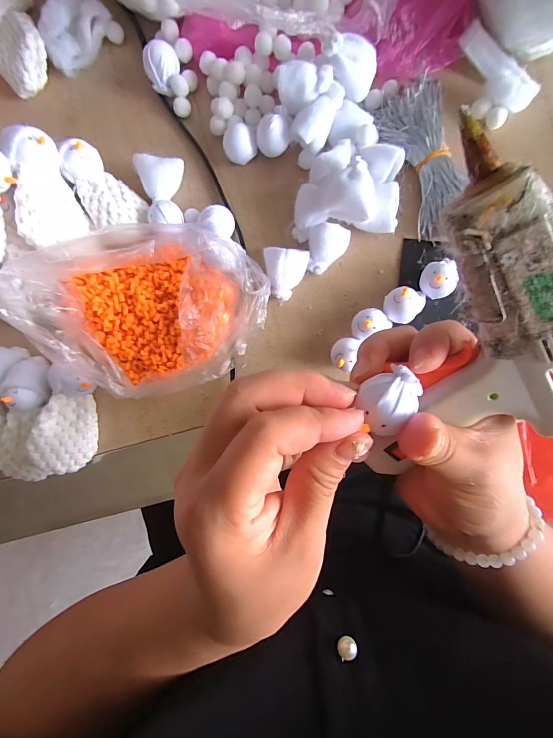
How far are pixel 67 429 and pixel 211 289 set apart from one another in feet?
0.489

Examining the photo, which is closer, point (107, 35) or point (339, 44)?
point (339, 44)

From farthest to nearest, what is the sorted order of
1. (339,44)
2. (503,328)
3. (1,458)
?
(1,458) > (339,44) > (503,328)

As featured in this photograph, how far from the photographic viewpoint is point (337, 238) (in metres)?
0.244

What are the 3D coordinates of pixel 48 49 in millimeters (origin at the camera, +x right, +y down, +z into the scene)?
(-177, -249, 261)

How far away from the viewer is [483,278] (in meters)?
0.120

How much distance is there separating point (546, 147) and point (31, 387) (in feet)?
1.393

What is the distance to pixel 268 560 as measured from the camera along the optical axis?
0.124m

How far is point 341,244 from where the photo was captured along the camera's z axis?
24.9 centimetres

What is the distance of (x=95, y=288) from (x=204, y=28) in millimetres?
203

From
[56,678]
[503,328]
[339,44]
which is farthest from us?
[339,44]

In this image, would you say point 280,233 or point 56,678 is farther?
point 280,233

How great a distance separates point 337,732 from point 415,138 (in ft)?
1.161

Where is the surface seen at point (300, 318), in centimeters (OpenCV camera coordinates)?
(1.9, -3.9, 26.4)

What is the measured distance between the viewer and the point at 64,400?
0.247 m

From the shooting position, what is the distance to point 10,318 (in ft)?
0.688

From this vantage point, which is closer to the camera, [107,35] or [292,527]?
[292,527]

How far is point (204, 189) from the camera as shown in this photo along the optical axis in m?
0.270

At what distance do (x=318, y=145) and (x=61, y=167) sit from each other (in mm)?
185

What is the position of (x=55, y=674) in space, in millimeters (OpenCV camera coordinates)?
(-119, 164, 180)

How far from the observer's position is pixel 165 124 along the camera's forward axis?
272mm

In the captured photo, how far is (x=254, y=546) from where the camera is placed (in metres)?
0.121

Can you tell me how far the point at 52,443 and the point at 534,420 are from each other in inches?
11.38
